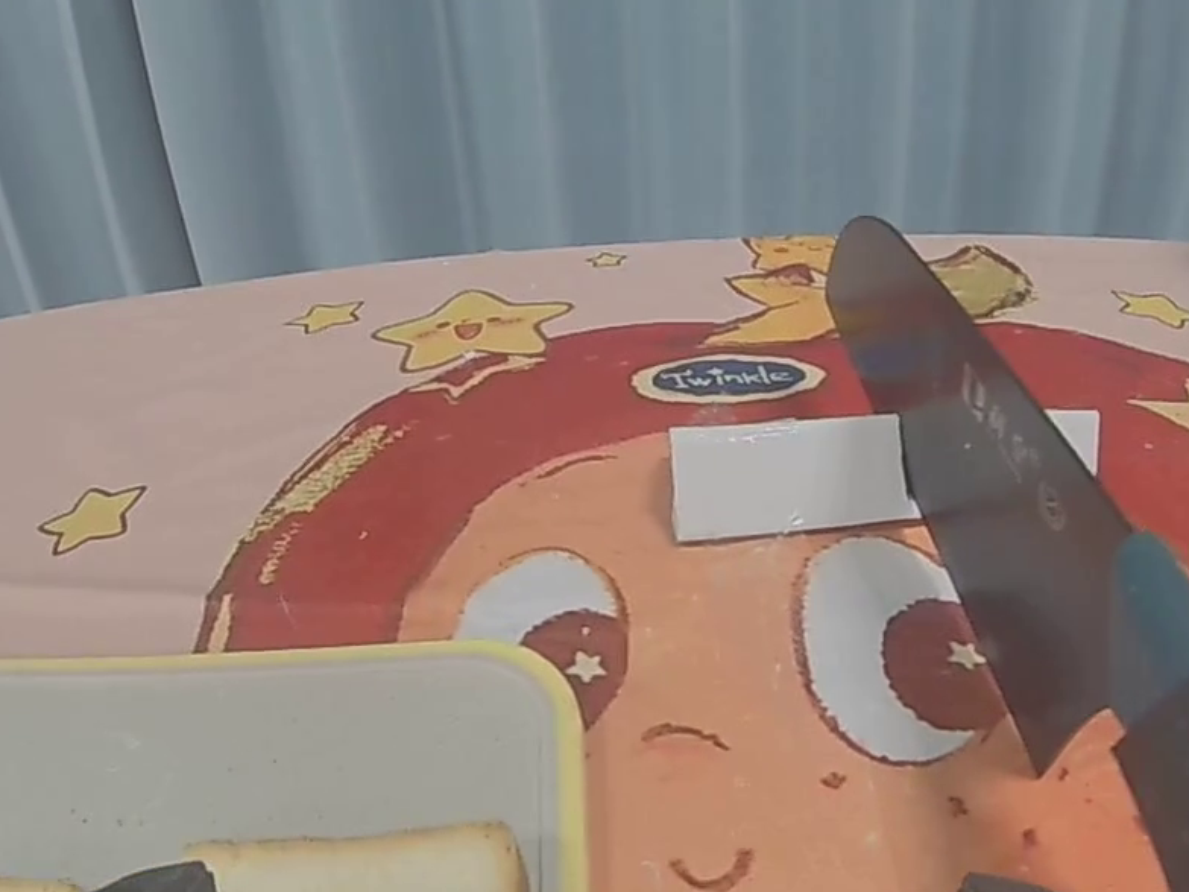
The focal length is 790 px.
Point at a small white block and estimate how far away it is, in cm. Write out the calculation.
Position in the image: (820, 474)
Edges: (787, 423), (796, 533)
Apparent span = √((796 - 787)² + (533 - 423)²) = 110 px
Actual span ≈ 2.8 cm
Distance from the camera = focal length × actual span / apparent span = 790 × 2.8 / 110 = 20.1 cm
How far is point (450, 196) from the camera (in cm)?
87.5
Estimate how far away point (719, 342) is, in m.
0.296
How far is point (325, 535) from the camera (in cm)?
21.3
